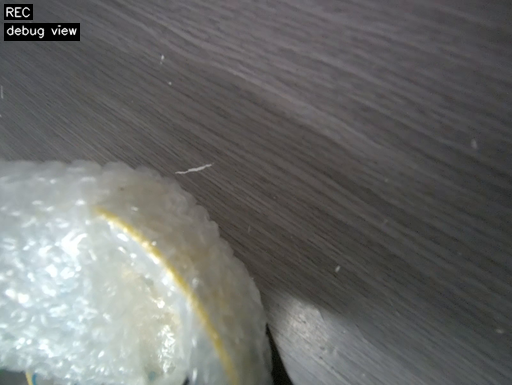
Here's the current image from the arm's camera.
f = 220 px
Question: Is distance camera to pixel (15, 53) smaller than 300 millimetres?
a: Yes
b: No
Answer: a

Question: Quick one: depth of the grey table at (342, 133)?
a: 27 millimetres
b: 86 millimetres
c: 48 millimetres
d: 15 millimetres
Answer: b

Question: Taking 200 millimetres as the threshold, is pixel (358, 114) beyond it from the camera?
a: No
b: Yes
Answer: a

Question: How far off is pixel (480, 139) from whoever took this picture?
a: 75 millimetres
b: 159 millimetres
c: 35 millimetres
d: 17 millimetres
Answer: a

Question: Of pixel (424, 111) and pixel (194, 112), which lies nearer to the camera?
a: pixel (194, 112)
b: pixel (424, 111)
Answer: b

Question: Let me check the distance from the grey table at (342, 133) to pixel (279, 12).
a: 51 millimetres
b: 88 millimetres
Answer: a

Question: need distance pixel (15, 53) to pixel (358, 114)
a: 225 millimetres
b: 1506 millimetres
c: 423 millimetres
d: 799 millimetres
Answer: a

